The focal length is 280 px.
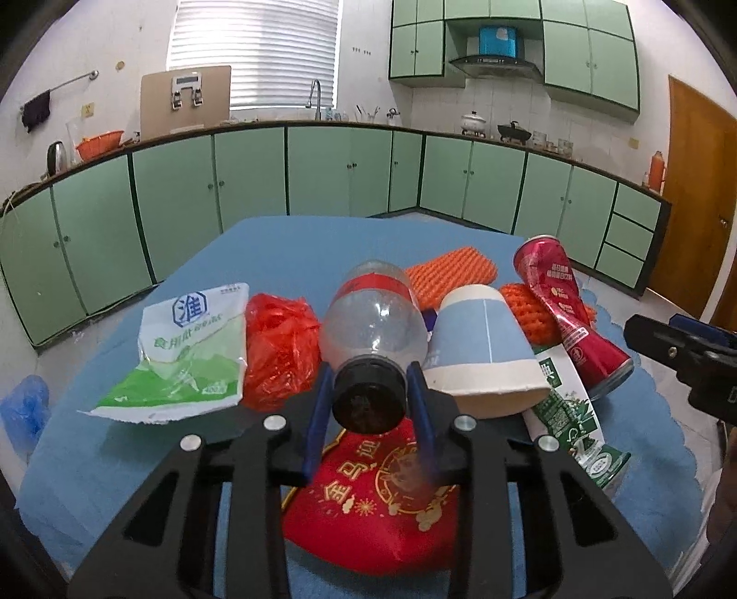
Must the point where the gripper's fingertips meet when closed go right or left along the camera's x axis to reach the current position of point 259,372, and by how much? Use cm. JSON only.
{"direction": "left", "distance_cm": 6.0}

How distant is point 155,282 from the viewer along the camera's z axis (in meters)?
1.128

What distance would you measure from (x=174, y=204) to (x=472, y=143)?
2.059 m

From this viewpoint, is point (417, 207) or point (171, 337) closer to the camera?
point (171, 337)

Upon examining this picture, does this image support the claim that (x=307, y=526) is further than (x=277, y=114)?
No

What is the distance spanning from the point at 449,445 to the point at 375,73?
2946 millimetres

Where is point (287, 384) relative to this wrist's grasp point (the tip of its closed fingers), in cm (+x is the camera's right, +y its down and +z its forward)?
(-4.4, 0.8, 1.1)

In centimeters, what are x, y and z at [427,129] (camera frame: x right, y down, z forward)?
(59.1, -183.8, 255.2)

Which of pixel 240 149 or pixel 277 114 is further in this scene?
pixel 277 114

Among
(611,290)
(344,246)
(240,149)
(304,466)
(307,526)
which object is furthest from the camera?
(611,290)

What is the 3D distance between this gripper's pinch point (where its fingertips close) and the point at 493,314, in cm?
8.3

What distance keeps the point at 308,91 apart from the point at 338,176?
0.875 m

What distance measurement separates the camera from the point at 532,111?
1765 mm

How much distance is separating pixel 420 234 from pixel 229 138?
1.244 meters

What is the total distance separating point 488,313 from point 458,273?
113 millimetres

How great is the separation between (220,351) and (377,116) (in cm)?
276.6

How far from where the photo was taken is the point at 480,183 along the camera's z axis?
77.61 inches

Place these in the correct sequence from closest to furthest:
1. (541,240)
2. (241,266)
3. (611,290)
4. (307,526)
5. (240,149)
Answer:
(307,526) < (541,240) < (241,266) < (240,149) < (611,290)

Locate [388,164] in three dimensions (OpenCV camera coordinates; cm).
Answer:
(12.8, -105.1, 197.0)

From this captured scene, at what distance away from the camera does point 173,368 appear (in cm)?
16.2

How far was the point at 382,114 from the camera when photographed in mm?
2283

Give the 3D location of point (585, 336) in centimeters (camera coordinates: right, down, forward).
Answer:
(14.7, 2.3, 15.5)

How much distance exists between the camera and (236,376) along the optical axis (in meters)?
0.133

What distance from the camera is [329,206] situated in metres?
1.747

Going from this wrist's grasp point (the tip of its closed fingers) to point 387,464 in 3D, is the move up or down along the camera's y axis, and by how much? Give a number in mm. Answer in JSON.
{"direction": "down", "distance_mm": 33}

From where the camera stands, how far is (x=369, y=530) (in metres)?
0.081

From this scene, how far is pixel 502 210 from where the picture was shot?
76.28 inches
